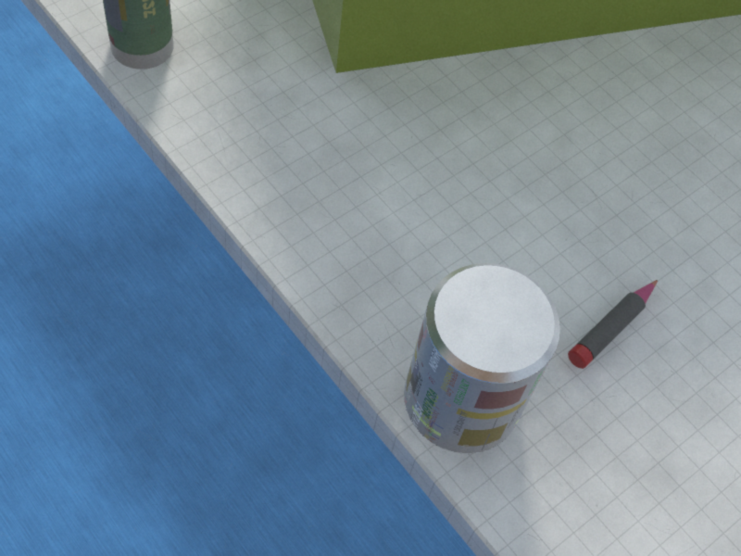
the marker at (609, 326) depth value: 27.7 in
the can at (479, 356) distance to camera: 22.7 in
pixel (416, 298) depth estimate: 28.3 in
true distance pixel (470, 312) to the marker at (609, 326): 6.0 in
pixel (464, 336) camera distance: 22.9 in
